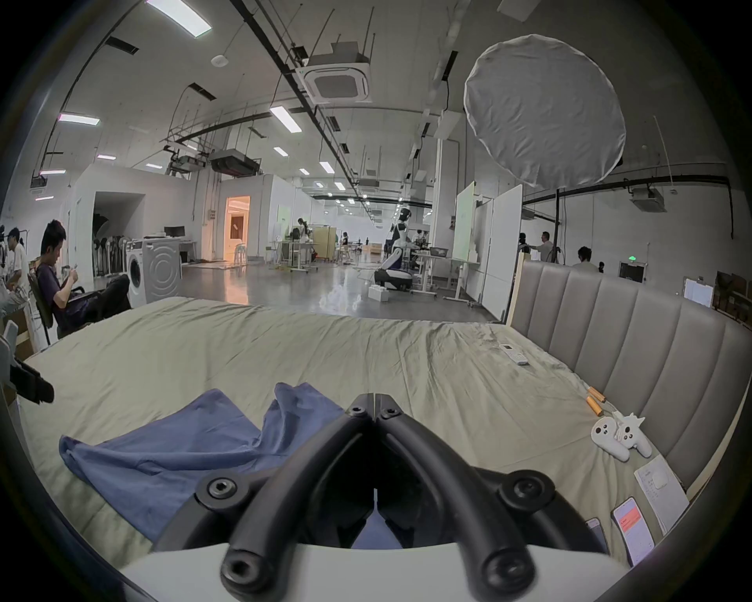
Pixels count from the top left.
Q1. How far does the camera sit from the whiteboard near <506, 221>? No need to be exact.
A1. 2511 mm

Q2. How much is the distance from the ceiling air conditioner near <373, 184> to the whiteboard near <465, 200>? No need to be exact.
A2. 4460 mm

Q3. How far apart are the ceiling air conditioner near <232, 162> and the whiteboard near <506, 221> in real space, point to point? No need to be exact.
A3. 7149 mm

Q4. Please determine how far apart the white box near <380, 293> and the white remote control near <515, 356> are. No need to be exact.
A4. 2590 mm

